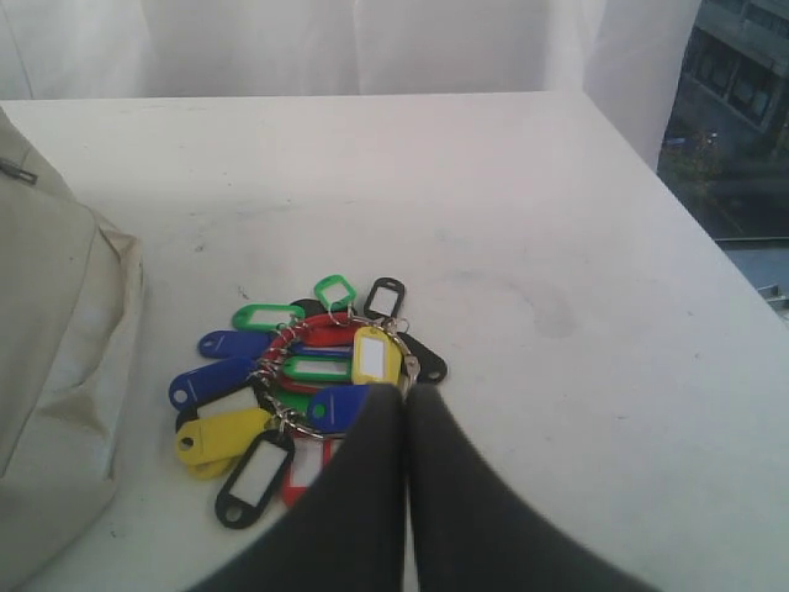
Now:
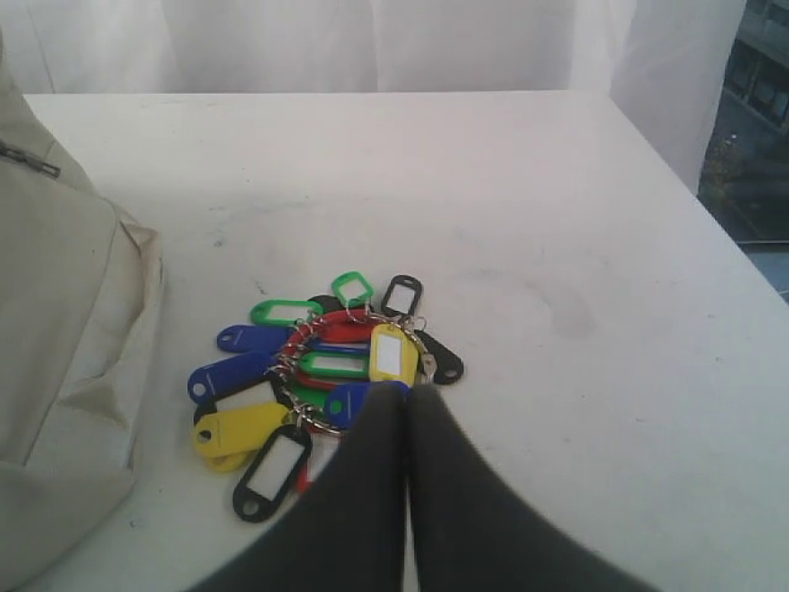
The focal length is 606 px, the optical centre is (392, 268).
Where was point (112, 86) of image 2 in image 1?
[91, 92]
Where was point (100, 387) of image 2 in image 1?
[79, 396]
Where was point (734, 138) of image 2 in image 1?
[714, 137]
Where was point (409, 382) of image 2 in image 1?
[396, 384]
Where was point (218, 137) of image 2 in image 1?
[199, 141]
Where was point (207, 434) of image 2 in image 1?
[189, 441]
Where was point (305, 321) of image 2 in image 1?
[287, 325]
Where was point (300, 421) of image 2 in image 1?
[282, 426]
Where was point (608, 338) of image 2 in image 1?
[589, 337]
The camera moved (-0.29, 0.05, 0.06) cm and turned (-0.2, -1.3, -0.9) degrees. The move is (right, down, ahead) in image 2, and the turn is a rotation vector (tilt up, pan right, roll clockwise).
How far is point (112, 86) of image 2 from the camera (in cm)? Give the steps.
In image 1: (91, 92)
Lens distortion: small
Without the rotation = (91, 92) rotated by (0.2, 1.3, 0.9) degrees = (110, 87)
Disparity in x = 110 - 112 = -2 px, too small to triangulate
Estimated depth ≈ 75.6 cm
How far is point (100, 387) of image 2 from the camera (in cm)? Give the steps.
In image 1: (79, 396)
Lens distortion: small
Without the rotation = (79, 396) rotated by (0.2, 1.3, 0.9) degrees = (95, 388)
Disparity in x = 95 - 100 = -5 px, too small to triangulate
Estimated depth ≈ 28.7 cm
